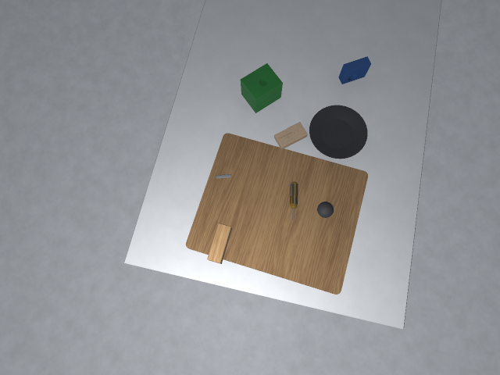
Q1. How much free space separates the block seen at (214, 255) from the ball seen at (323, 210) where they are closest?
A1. around 214 mm

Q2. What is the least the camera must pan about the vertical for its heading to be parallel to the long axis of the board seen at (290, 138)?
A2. around 65°

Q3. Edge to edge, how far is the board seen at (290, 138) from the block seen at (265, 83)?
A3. around 86 mm

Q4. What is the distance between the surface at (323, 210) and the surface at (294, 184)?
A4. around 99 mm

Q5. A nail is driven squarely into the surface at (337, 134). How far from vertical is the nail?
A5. around 0°

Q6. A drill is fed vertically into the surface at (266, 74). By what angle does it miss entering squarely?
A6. around 1°

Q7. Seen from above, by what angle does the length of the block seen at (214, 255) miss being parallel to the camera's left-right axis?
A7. around 74°

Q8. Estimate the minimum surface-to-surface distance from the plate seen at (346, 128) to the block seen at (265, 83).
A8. around 106 mm

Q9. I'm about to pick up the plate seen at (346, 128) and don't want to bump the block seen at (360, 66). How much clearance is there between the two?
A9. around 73 mm

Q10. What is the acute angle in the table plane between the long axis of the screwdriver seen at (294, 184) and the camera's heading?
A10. around 7°

